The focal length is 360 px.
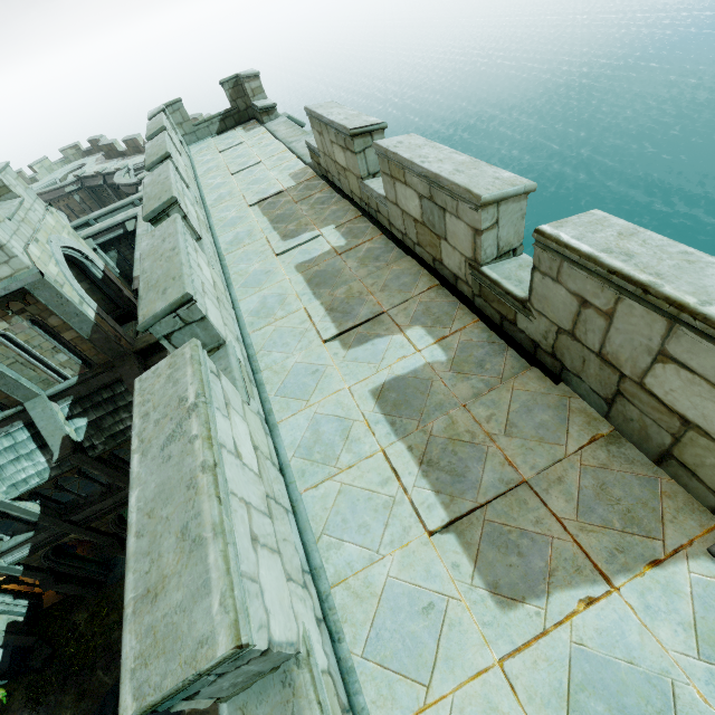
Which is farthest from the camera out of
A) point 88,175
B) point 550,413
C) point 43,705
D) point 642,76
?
point 642,76

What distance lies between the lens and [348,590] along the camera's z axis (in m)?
2.76

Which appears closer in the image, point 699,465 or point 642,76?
point 699,465

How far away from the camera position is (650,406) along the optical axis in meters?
2.56

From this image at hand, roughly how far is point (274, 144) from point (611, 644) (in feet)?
41.0

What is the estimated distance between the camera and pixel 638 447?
113 inches

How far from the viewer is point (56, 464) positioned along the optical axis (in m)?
13.1

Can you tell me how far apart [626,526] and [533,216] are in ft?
181

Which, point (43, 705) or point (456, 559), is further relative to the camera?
point (43, 705)

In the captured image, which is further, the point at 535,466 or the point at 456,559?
the point at 535,466

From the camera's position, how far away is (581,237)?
2627 millimetres

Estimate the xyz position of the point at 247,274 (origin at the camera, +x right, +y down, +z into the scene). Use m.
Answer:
(-1.91, -1.44, 6.20)

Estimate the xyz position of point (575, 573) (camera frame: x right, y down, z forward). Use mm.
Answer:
(1527, 1512, 2500)

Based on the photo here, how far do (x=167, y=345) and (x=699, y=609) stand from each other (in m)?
4.80

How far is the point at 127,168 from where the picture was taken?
32.8m

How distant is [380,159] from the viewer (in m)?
4.89

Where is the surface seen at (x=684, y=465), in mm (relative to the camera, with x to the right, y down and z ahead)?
(2335, 770, 2555)

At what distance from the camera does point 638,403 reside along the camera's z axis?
2652 millimetres

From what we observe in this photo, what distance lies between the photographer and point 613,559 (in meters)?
2.49

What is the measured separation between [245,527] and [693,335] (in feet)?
9.24

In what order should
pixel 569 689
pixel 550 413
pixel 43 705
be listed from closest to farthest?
pixel 569 689
pixel 550 413
pixel 43 705

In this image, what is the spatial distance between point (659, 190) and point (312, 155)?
54.7 m

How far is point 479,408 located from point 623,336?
1.34 m
